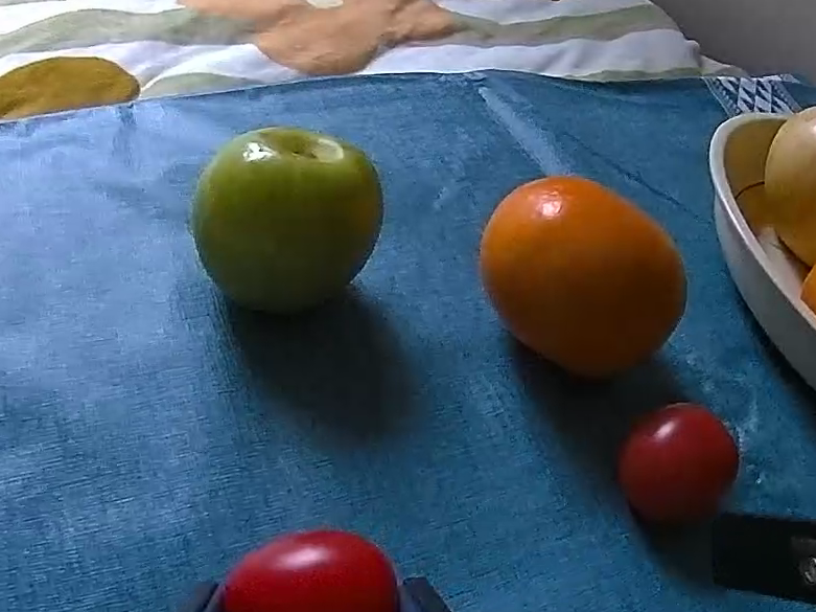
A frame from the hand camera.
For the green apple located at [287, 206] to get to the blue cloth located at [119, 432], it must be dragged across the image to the left.
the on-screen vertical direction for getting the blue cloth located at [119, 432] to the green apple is up
